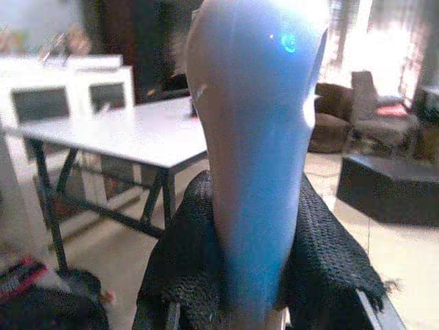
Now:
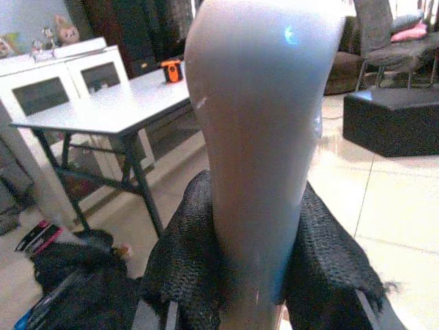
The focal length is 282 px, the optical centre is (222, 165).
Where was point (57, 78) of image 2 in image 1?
[64, 89]
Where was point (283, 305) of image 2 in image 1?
on the gripper
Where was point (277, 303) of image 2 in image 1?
on the gripper
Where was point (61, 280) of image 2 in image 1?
out of view
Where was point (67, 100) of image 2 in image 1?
[70, 115]
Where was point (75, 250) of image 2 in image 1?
[59, 299]
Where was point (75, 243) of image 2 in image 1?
[61, 289]
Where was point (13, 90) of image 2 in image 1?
[12, 93]
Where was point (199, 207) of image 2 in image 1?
on the gripper
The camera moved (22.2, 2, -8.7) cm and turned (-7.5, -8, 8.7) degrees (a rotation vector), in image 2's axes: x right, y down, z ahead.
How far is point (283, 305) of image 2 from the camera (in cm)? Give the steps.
Same point in image 1: it moves with the camera, so can't triangulate
Depth ~ 7.1 cm
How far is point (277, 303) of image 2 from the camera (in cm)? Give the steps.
Same point in image 1: it moves with the camera, so can't triangulate
Depth ~ 6.9 cm
